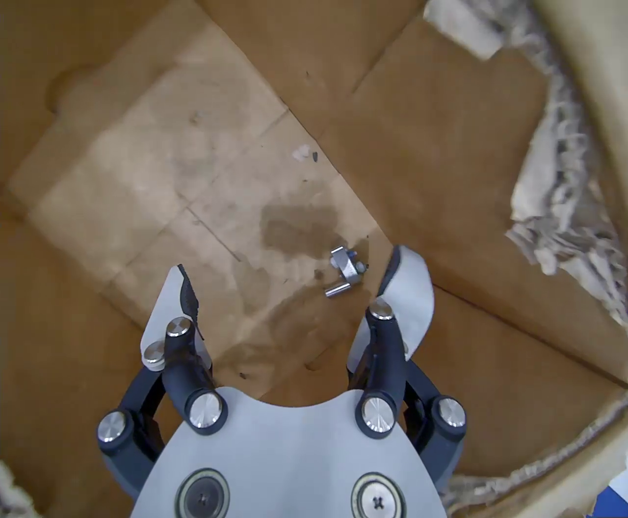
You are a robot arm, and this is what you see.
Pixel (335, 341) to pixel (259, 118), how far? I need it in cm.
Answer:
20.8 cm
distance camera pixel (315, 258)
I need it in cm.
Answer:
21.1 cm
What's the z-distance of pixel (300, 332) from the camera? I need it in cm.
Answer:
22.3 cm
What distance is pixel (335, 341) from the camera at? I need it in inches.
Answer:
9.0 in
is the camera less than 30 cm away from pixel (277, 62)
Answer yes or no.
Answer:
yes
